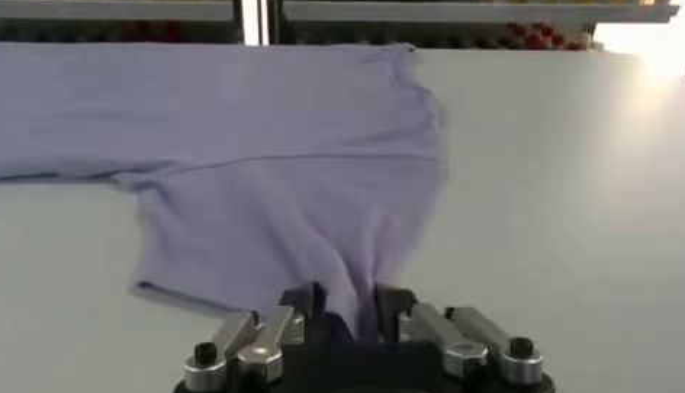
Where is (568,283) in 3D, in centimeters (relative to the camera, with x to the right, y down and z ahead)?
(11.7, 4.5, 25.0)

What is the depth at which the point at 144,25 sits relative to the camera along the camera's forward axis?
1.167 metres

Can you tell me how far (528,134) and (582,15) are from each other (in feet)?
2.741

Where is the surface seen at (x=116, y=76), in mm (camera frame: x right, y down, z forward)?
(-212, -113, 446)

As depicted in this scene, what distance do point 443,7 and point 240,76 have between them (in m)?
0.709

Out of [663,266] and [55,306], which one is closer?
[55,306]

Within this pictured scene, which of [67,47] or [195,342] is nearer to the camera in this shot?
[195,342]

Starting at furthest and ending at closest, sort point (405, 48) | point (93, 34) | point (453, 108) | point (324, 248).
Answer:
1. point (93, 34)
2. point (405, 48)
3. point (453, 108)
4. point (324, 248)

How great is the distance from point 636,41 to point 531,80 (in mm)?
1146

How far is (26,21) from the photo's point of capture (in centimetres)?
120.6

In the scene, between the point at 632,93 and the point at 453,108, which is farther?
the point at 632,93

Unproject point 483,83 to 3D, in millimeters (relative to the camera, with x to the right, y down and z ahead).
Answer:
(138, -110, 470)

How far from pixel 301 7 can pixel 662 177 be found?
0.820 m

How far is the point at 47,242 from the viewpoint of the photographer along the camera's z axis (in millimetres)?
261

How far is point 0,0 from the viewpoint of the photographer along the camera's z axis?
3.100ft

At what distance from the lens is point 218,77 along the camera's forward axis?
45.4cm

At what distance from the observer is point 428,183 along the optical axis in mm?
321

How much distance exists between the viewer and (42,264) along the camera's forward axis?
9.73 inches

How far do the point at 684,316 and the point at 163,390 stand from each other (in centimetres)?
24.1

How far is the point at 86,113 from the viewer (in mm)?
380

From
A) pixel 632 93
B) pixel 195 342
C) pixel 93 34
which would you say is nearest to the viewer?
pixel 195 342

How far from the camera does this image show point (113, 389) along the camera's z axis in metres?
0.191

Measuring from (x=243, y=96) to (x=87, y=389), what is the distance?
28.4 cm
